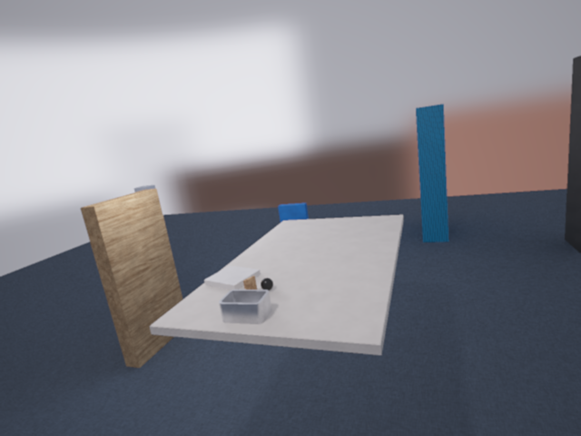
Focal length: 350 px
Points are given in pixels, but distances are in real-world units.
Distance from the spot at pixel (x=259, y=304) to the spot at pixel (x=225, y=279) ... 33.6 centimetres
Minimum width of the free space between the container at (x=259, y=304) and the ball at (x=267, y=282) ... 9.5 centimetres
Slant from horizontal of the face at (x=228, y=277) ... 0°
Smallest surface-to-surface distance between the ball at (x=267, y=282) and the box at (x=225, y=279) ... 8.9 centimetres
